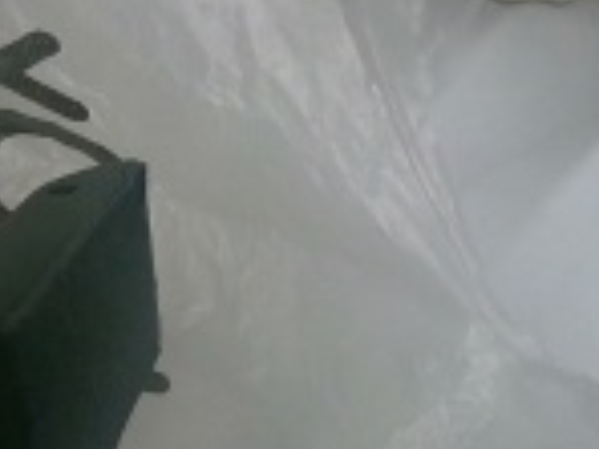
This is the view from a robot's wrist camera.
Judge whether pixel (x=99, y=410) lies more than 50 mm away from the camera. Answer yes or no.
yes
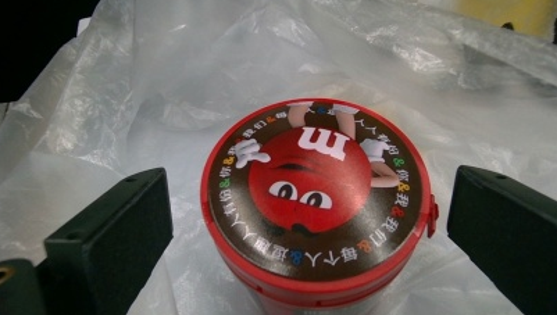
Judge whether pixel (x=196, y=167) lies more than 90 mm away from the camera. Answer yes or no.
yes
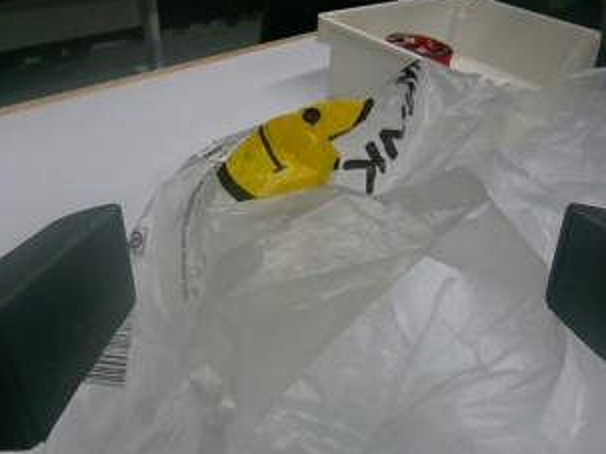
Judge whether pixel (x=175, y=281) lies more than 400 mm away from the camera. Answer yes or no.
no
